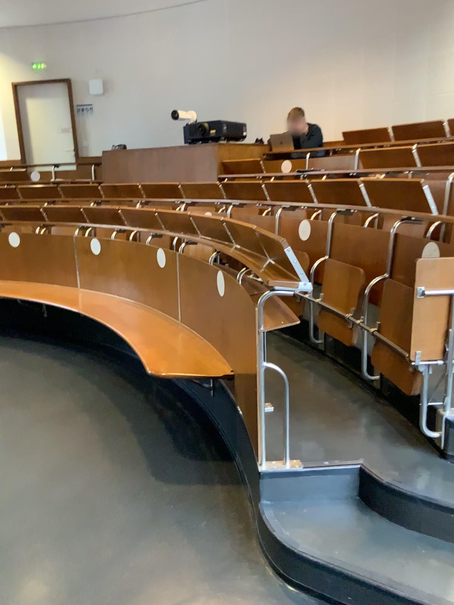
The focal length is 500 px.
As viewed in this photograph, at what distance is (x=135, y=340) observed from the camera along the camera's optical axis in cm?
310

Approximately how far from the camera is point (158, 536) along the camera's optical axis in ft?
6.94

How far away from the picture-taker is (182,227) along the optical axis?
3525 mm

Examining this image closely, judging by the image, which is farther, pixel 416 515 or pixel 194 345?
pixel 194 345

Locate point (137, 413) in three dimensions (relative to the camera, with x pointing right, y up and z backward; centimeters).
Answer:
(-57, -75, -321)

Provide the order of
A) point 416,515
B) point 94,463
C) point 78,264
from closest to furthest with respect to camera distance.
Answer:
point 416,515 → point 94,463 → point 78,264

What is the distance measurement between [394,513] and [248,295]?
1038 millimetres

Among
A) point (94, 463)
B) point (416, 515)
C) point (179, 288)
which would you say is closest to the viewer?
point (416, 515)

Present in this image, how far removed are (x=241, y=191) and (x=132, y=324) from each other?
159 cm

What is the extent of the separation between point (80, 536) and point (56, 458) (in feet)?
2.22

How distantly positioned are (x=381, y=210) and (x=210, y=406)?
4.94ft

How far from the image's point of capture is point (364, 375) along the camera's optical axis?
2752 millimetres

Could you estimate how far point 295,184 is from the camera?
3721mm

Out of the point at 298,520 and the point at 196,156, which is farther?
the point at 196,156

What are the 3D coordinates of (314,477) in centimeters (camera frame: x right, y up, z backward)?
(36, -74, -206)

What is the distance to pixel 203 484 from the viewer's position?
8.03 ft

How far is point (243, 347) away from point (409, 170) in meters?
1.34

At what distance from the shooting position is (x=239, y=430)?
270cm

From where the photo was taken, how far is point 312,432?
7.54 ft

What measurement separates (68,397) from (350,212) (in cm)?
223

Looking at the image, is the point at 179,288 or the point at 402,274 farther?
the point at 179,288

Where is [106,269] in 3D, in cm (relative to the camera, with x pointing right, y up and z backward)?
(-105, 23, -440)

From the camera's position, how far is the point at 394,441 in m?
2.20
